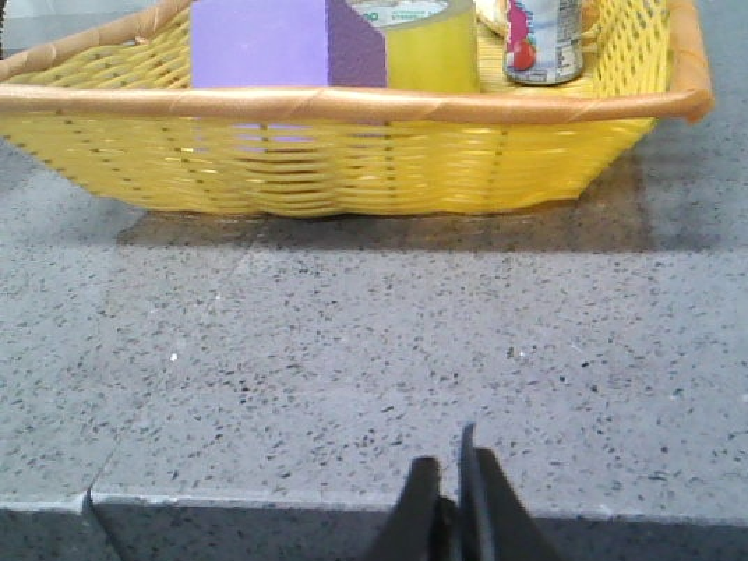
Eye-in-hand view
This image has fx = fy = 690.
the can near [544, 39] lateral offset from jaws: 5.3 cm to the right
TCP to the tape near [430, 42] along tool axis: 27.2 cm
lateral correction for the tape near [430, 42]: Left
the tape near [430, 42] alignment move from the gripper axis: 1.1 cm to the left, 7.9 cm up
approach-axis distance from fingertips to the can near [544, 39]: 32.7 cm
